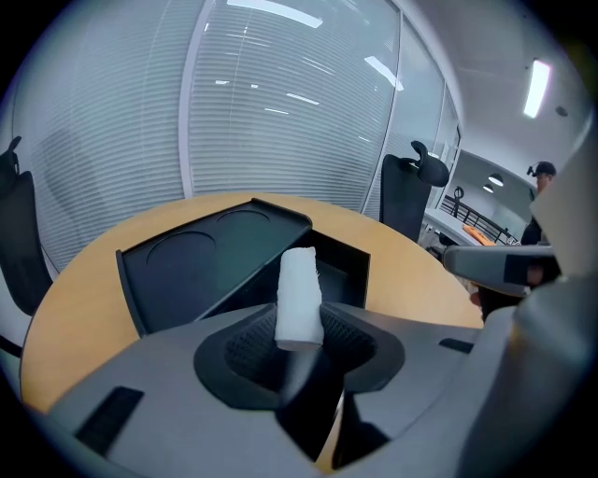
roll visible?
Yes

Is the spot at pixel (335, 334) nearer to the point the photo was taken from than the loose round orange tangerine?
I can't spot any loose round orange tangerine.

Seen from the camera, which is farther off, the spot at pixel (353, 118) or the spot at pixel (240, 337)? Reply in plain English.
It's the spot at pixel (353, 118).

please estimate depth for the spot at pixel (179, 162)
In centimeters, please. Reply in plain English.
The spot at pixel (179, 162) sits about 38.7 cm away.

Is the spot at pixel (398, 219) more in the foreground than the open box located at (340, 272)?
No

